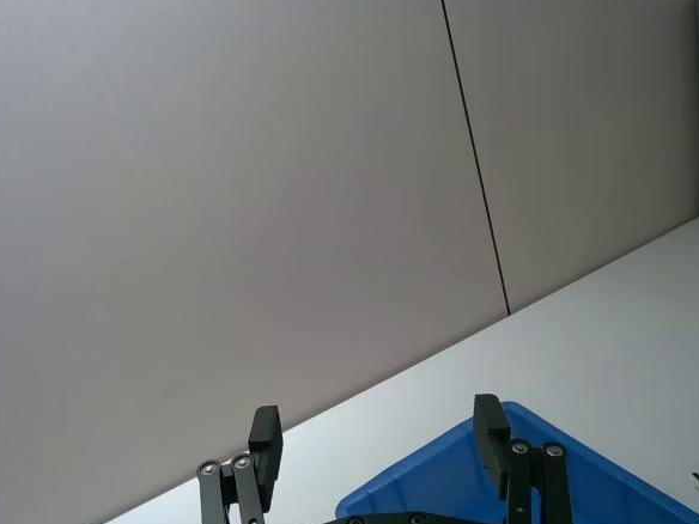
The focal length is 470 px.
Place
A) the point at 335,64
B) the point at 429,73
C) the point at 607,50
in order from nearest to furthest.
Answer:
1. the point at 335,64
2. the point at 429,73
3. the point at 607,50

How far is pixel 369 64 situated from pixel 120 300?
1.254 feet

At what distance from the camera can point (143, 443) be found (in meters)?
0.528

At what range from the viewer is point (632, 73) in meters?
0.694

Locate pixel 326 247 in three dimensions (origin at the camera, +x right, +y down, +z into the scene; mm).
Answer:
(-28, -18, 568)

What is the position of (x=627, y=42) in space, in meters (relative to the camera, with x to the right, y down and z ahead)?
(0.408, -0.322, 0.679)

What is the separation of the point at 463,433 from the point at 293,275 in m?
0.265

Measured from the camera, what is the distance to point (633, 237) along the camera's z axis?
0.762m

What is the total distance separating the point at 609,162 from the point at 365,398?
51.1cm

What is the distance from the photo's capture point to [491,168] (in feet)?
2.086

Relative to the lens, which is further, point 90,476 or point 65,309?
point 90,476

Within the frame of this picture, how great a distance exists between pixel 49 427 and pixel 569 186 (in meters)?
0.726

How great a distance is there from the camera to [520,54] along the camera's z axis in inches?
24.32

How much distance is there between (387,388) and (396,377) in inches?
0.92

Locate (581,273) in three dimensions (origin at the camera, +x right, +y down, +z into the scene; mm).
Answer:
(362, 18, 733)

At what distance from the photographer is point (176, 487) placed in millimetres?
546

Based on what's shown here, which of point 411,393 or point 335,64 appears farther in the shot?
point 411,393

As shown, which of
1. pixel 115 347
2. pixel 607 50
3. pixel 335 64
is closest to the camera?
pixel 115 347

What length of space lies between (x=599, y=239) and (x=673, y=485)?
0.445 metres

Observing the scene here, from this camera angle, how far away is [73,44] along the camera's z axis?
43.8 centimetres

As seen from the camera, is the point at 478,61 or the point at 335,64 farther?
the point at 478,61

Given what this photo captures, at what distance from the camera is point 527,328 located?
2.089 ft

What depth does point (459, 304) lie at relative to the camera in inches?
25.94
